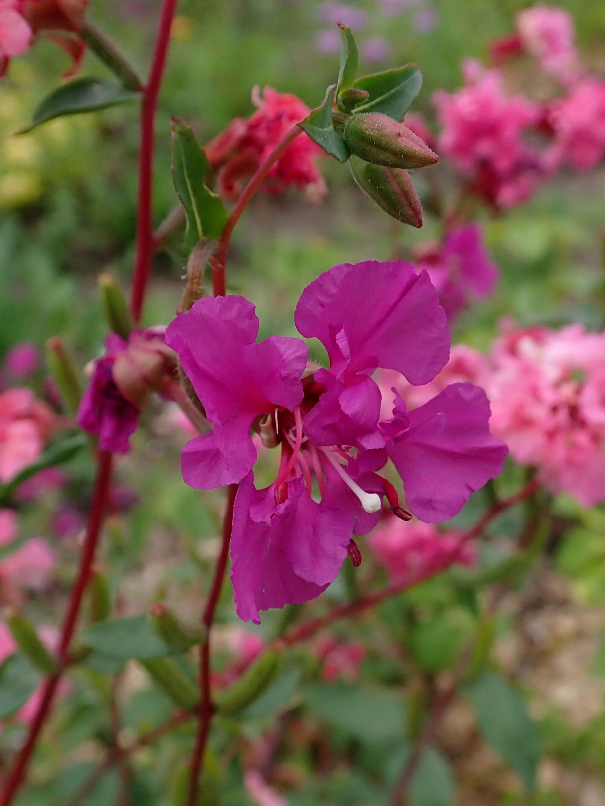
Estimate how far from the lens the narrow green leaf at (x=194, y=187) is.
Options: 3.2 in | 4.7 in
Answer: 4.7 in
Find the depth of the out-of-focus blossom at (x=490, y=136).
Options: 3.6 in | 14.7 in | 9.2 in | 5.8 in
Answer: 9.2 in
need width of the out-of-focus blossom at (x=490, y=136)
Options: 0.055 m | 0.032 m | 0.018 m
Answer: 0.032 m
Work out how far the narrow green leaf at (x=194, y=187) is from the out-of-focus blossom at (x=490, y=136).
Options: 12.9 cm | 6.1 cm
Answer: 12.9 cm
